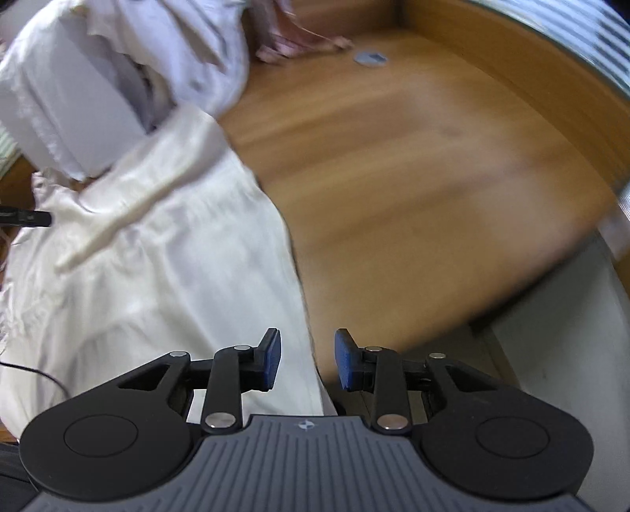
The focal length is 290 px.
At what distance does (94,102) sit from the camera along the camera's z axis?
341 millimetres

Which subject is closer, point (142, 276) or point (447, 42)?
point (142, 276)

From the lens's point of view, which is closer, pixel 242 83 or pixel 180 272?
pixel 180 272

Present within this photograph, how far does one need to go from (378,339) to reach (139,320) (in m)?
0.24

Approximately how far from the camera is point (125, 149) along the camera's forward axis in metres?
0.42

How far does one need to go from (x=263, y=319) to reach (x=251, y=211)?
0.12m

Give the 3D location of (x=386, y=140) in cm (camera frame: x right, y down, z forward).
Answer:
(9.3, -15.3, 32.2)

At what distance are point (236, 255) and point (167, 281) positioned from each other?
3.16 inches

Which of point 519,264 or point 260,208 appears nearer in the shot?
point 519,264

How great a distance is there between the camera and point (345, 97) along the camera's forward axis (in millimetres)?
389

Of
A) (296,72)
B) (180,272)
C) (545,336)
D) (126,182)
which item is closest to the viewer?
(180,272)

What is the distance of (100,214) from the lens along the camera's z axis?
373mm

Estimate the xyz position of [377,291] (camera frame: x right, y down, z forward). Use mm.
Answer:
(56, 20, 236)

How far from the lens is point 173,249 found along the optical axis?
29.9cm

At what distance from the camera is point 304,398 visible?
0.20m

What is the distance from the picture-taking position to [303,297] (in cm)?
24.9

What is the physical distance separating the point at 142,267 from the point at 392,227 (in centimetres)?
27.2

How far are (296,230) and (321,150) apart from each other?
12.0 centimetres

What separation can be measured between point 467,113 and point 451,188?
0.16 metres

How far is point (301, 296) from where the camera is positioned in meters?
0.25

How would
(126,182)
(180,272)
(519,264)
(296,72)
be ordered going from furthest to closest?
(296,72) → (126,182) → (180,272) → (519,264)

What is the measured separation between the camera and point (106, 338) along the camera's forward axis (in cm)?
26.4

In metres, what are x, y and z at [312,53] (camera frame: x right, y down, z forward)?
(0.006, -0.448, 0.495)
